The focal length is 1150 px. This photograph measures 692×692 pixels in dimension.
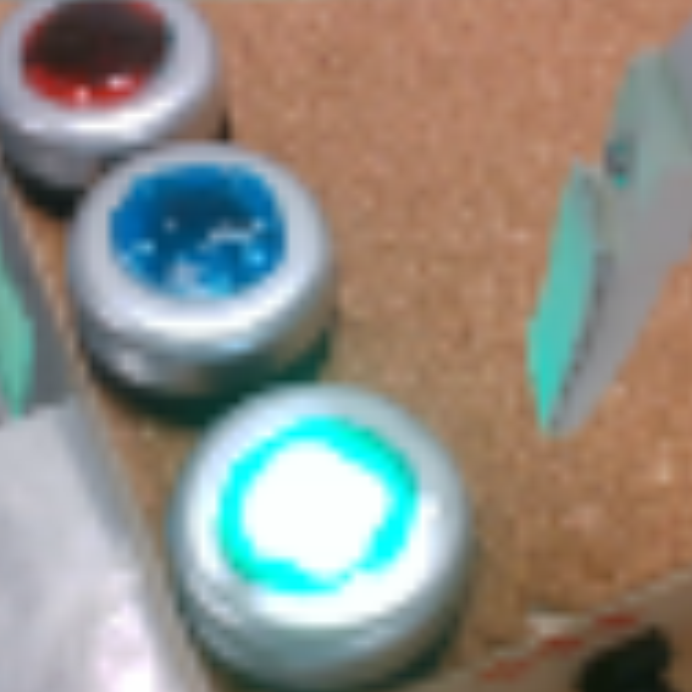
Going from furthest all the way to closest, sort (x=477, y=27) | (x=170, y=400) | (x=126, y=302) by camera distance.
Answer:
(x=477, y=27) → (x=170, y=400) → (x=126, y=302)

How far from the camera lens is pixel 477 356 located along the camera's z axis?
31.4 cm

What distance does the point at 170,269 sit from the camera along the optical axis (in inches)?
10.97

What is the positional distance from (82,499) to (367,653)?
55.2cm

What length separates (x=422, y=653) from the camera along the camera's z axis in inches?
10.57

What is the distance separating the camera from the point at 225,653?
248 mm

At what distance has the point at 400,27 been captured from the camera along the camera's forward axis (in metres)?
0.39

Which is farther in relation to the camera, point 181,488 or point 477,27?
point 477,27

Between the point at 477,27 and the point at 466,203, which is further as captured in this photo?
the point at 477,27

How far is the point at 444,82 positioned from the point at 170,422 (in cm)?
14.8

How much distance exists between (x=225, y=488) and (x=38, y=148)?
0.401 ft

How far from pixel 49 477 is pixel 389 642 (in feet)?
1.87

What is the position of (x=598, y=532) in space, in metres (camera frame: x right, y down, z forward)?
(0.062, 0.046, 0.285)

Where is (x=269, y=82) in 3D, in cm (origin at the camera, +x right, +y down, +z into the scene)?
(-2.5, -8.5, 37.2)

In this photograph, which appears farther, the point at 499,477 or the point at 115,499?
the point at 115,499

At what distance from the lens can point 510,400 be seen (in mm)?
306

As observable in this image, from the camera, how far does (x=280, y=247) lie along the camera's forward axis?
0.28m

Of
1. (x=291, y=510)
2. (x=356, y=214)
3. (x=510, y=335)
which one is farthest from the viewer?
(x=356, y=214)

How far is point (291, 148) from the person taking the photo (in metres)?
0.36

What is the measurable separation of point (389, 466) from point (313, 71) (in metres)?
0.17

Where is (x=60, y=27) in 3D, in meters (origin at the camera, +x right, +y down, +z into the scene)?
(-0.079, -0.089, 0.323)

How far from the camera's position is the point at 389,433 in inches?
10.28

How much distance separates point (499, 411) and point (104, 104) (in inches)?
5.26
